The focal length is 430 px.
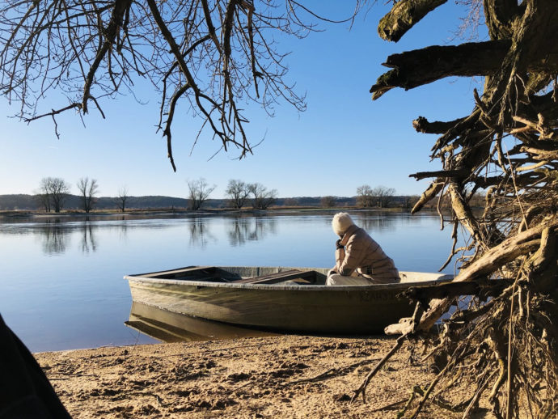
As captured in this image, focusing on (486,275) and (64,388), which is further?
(64,388)

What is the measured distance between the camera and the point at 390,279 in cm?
764

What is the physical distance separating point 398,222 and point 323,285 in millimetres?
41724

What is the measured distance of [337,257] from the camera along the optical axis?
804 cm

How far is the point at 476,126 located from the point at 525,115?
1.06ft

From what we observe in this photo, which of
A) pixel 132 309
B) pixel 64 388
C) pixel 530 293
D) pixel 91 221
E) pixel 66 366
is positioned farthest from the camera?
pixel 91 221

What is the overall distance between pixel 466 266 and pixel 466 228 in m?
0.30

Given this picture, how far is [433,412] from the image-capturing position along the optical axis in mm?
3500

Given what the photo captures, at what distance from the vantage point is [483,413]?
11.1ft

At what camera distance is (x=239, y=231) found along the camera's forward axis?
132ft

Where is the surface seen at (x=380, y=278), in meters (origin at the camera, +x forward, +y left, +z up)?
(7.64, -1.79, -1.22)

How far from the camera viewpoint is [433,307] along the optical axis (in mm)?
2988

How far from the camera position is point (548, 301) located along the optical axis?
9.04 ft

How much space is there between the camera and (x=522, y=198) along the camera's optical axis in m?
3.07

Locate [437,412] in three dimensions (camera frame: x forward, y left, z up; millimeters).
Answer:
(3496, -1273, -1638)

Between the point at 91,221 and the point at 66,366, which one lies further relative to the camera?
the point at 91,221

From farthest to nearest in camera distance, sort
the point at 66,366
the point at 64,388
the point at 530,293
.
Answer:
the point at 66,366, the point at 64,388, the point at 530,293

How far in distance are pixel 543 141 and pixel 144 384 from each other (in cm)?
452

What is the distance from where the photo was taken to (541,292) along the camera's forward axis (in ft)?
9.05

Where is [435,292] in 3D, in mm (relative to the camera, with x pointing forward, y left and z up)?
(2768, -997, -528)

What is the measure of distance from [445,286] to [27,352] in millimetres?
2450

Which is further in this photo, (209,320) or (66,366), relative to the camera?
(209,320)

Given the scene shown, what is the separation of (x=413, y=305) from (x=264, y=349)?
8.56ft
